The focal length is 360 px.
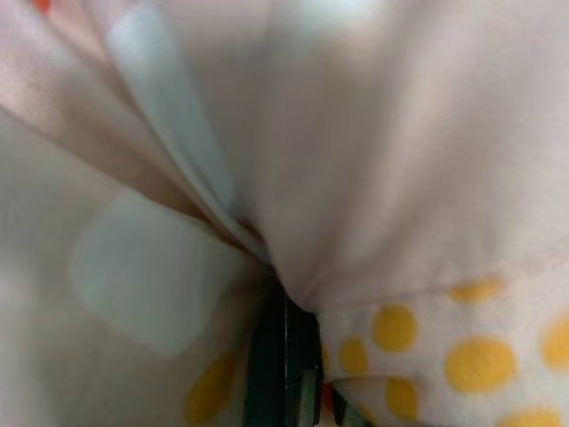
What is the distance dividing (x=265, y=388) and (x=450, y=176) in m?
0.05

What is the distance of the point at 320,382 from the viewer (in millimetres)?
69

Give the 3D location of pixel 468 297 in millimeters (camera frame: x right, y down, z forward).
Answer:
(29, 14, 55)

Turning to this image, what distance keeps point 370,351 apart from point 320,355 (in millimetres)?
13

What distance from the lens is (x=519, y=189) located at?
0.07 meters

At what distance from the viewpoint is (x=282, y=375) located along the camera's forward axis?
6.6cm

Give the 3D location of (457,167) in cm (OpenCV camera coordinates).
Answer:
(3.5, -0.8, 7.0)

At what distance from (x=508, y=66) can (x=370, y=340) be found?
6.3cm

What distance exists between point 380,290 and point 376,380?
0.01 meters

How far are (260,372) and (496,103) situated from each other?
0.07 meters

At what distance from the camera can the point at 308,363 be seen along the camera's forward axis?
0.07 meters

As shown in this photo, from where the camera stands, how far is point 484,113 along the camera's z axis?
2.87 inches

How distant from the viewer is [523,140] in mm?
70

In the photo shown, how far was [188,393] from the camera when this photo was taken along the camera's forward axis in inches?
2.55

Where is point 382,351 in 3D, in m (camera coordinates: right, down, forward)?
(0.016, 0.024, 0.058)

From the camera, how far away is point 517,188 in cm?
6.6

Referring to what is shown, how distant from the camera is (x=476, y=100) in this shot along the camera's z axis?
0.07m
